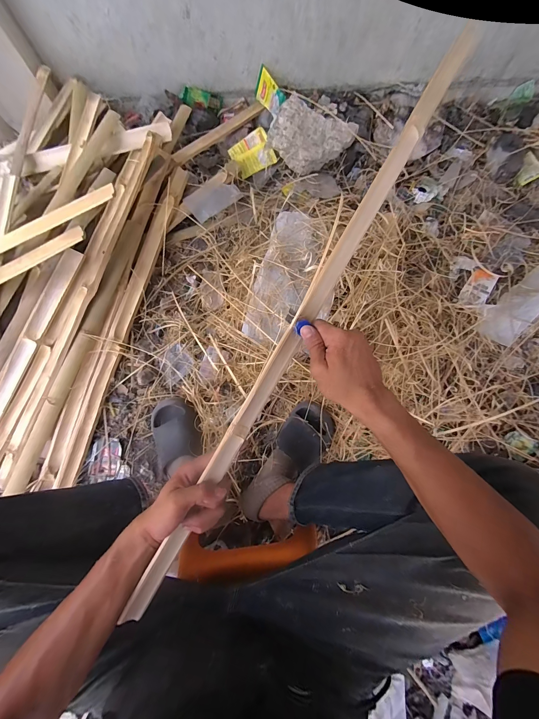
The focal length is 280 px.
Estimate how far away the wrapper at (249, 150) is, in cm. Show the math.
Endpoints: (228, 154), (267, 135)
Actual span ~ 13.0 cm
Span in the image = sqrt((267 - 228)**2 + (154 - 135)**2) = 43 px
Depth = focal length * actual span / span in the image = 280 * 13.0 / 43 = 84.7 cm
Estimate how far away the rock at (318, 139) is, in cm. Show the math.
Endpoints: (279, 110), (350, 146)
Actual span ~ 22.7 cm
Span in the image = sqrt((350 - 279)**2 + (146 - 110)**2) = 80 px
Depth = focal length * actual span / span in the image = 280 * 22.7 / 80 = 79.5 cm
